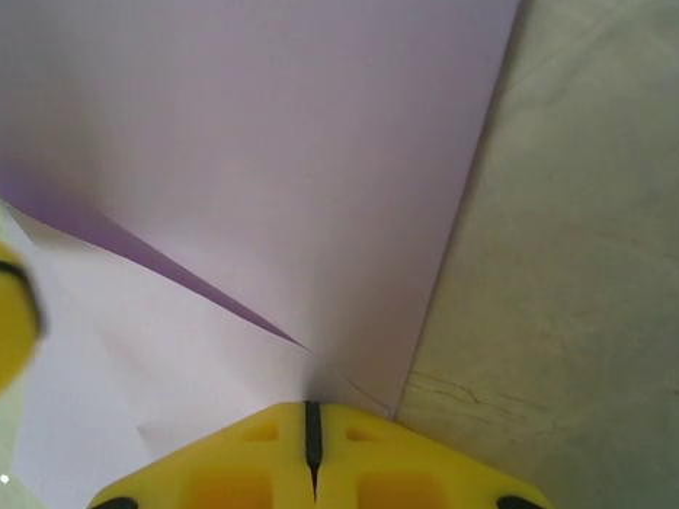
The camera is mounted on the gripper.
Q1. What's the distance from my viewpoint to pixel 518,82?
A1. 2.2 in.

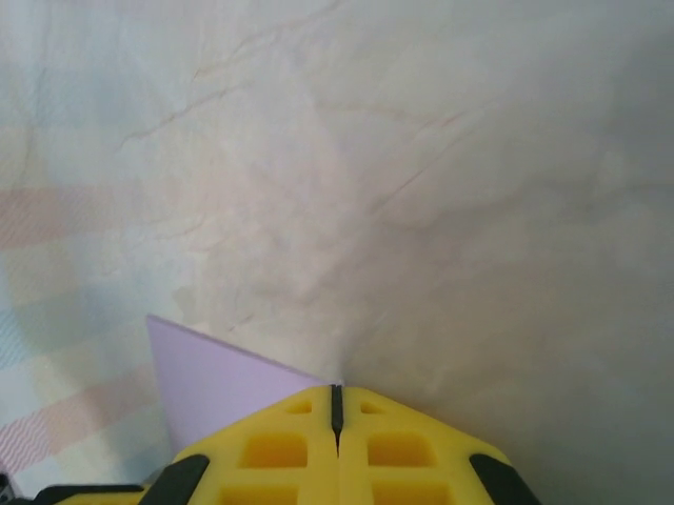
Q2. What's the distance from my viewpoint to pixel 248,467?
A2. 2.6 in.

